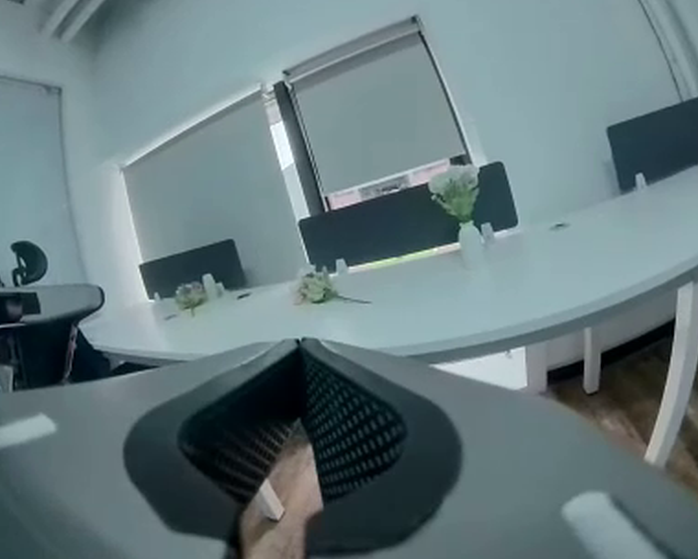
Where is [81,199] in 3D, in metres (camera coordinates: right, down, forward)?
(-1.684, -0.404, 1.234)

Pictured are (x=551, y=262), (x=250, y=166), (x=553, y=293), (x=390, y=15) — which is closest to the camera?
(x=553, y=293)

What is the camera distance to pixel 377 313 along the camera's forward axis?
66.4cm

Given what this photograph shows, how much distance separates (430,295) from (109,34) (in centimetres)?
265.5

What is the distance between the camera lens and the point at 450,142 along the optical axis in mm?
1101

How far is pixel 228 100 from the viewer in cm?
116.3

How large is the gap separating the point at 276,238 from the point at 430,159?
0.827 m

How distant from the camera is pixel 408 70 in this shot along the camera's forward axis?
3.368 ft

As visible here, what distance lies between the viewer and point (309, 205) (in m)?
1.350

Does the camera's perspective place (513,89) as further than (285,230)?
No

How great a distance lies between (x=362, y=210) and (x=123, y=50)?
78.13 inches

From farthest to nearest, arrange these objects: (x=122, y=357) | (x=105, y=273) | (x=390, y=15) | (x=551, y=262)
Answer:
(x=105, y=273) → (x=390, y=15) → (x=122, y=357) → (x=551, y=262)

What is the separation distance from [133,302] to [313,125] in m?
1.635

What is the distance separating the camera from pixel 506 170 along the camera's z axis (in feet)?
3.108

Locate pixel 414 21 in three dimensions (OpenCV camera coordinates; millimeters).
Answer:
(351, -1148, 921)

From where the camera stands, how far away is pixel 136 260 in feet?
5.346

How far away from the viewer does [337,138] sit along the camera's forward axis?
119.0cm

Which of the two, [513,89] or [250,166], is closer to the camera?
[513,89]

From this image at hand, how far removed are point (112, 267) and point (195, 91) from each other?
1.261 metres

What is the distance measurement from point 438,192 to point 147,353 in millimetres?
964

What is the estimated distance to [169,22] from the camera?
3.166ft

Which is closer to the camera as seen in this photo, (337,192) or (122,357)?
(122,357)

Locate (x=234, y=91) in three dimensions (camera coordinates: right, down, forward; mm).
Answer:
(-575, -936, 1105)
